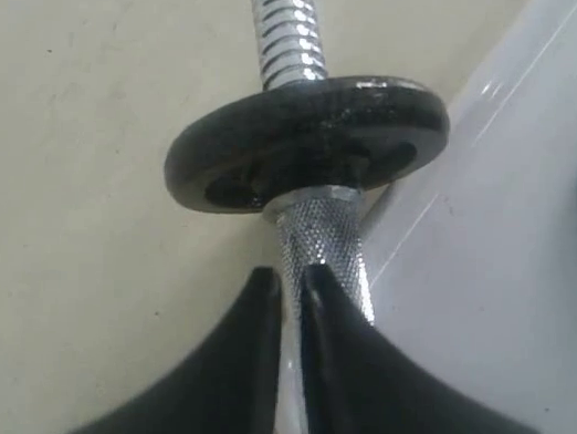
**Question:** What distance is the black disc located at (355, 131) from the camera at? Roughly is fine.
**Answer:** The black disc located at (355, 131) sits about 134 millimetres away.

**Question:** what length is the black disc located at (355, 131)
Roughly is fine.
**Answer:** About 80 millimetres.

